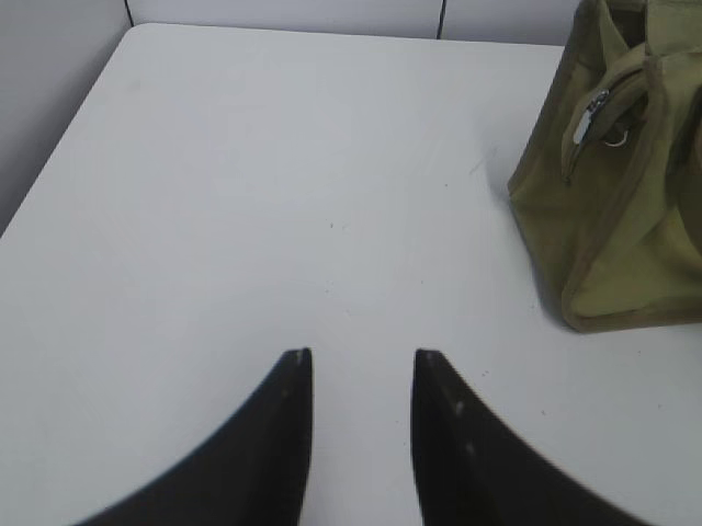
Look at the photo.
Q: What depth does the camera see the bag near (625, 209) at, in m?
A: 0.346 m
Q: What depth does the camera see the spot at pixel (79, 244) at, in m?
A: 0.444 m
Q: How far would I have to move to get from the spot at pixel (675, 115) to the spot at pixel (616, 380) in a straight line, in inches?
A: 7.2 in
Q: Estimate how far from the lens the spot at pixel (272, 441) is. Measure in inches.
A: 3.2 in
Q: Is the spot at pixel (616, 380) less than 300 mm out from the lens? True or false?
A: false
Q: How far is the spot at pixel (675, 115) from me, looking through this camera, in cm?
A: 31.0 cm
